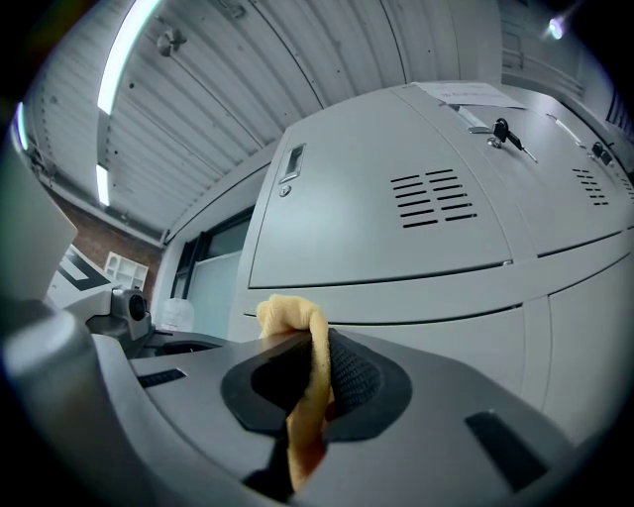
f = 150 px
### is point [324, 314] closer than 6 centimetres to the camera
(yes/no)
no

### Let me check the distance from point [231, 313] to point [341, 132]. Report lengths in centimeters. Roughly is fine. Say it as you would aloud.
thirty-four centimetres

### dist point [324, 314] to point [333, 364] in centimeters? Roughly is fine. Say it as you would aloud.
four centimetres

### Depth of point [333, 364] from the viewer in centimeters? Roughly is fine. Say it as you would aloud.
nine centimetres

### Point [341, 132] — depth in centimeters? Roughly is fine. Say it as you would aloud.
twenty-two centimetres

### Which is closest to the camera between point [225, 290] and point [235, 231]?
point [225, 290]

